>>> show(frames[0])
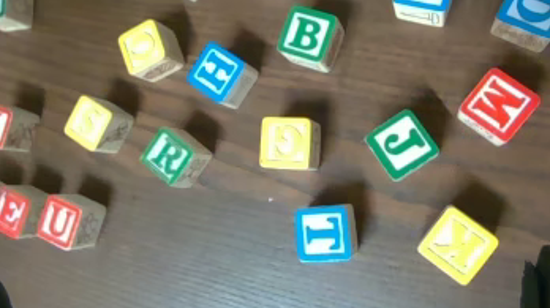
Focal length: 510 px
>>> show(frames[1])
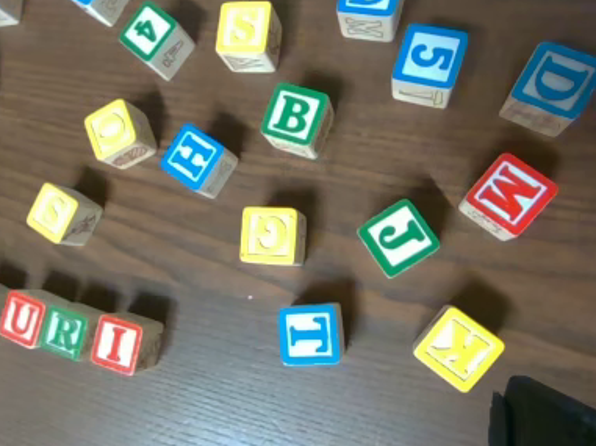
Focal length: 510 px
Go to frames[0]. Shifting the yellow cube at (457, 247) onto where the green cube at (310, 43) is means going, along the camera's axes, 0.073 m to the left, 0.112 m up and 0.040 m forward.
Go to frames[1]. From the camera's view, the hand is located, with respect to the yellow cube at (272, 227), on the left.
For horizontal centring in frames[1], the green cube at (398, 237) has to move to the left.
